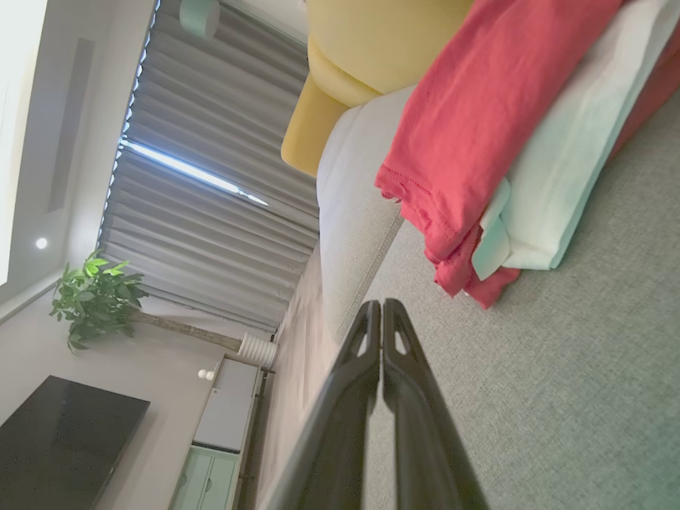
**Question:** Measured from the camera, is the spot at (617, 17) farther than the spot at (131, 117)? Yes or no?
**Answer:** No

**Question:** Distance of the spot at (190, 351) from the lens? (in feet) Digits only.
**Answer:** 11.4

**Question:** The spot at (234, 132) or the spot at (334, 322), which one's closer?
**Answer:** spot at (334, 322)

**Question:** What's the depth to the spot at (629, 27)? (in feet) Digits only.
**Answer:** 0.4

**Question:** How far is the spot at (290, 64) from me, looking through this camera? (in feet) Digits only.
**Answer:** 11.1

